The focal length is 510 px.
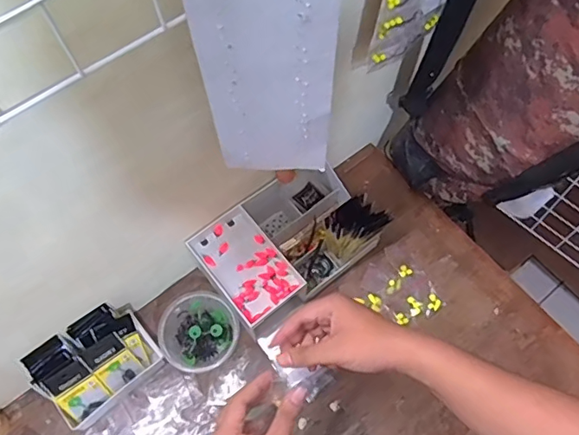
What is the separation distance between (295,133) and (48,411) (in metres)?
0.513

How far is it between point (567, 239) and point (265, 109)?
83.5 cm

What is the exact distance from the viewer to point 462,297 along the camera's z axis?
29.14 inches

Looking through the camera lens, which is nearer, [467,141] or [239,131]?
[239,131]

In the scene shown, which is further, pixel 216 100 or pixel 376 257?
pixel 376 257

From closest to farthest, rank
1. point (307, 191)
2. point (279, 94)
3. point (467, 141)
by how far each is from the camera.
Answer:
point (279, 94) < point (467, 141) < point (307, 191)

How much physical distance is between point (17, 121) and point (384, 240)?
21.12 inches

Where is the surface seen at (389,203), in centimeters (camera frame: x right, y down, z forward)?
(15.5, -2.2, 79.6)

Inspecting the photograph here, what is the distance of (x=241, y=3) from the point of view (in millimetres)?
323

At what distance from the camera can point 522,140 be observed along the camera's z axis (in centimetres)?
56.8

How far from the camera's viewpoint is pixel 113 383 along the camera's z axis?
660mm

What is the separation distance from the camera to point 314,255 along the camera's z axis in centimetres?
74.8

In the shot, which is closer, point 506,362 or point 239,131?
point 239,131

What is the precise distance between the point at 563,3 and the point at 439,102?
23.0 centimetres

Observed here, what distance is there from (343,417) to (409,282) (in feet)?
0.680

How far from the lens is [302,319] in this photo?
0.549 metres

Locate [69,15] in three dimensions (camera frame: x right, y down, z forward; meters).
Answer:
(-0.135, -0.124, 0.316)

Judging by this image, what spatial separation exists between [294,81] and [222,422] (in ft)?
1.119

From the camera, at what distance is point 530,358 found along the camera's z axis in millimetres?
708

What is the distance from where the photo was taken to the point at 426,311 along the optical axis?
0.726 m

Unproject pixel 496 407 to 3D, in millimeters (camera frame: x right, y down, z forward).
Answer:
(186, 171, 462)

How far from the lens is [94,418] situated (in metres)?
0.669

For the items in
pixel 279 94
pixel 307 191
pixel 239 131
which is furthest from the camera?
pixel 307 191
